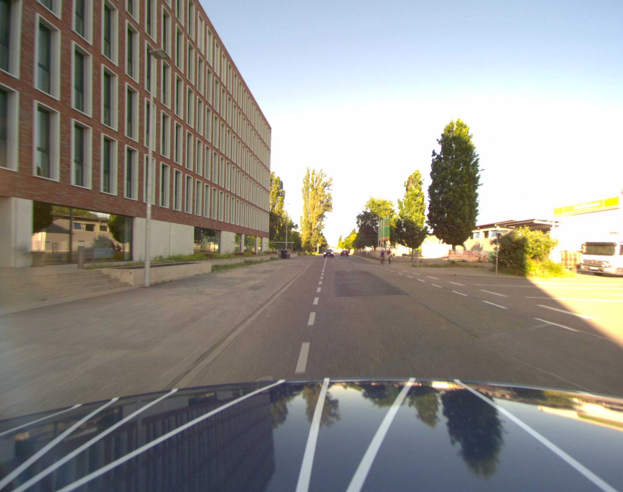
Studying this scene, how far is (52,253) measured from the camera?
14099 mm

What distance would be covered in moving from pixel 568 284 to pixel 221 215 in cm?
2780

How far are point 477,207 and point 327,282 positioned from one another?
20.1m

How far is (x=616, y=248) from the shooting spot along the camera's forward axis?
15457 millimetres

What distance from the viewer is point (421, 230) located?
118 feet

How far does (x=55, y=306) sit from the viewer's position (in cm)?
712

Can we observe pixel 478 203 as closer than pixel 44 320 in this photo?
No

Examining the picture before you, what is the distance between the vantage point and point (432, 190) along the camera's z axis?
2419 centimetres

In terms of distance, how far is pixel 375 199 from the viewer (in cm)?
5208

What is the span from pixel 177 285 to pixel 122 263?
615cm

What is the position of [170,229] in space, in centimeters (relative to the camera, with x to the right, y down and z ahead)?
(-977, -116, 1846)

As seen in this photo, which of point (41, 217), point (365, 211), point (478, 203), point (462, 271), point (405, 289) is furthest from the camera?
point (365, 211)

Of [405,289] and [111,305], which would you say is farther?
[405,289]

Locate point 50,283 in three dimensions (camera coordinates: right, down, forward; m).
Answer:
(-7.93, 1.14, 8.26)

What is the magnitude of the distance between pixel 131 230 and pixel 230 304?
37.3 ft

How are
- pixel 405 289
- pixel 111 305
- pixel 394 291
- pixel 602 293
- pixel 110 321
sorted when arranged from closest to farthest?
1. pixel 110 321
2. pixel 111 305
3. pixel 394 291
4. pixel 405 289
5. pixel 602 293

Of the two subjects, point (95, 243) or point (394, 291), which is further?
point (95, 243)

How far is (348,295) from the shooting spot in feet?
29.2

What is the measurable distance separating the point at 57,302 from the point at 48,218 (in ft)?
34.0

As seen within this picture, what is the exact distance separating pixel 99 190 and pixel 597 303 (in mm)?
21962

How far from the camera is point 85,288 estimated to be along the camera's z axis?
28.1 ft

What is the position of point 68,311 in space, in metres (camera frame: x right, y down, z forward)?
(-6.06, 1.64, 6.73)

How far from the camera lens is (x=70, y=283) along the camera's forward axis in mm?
8439
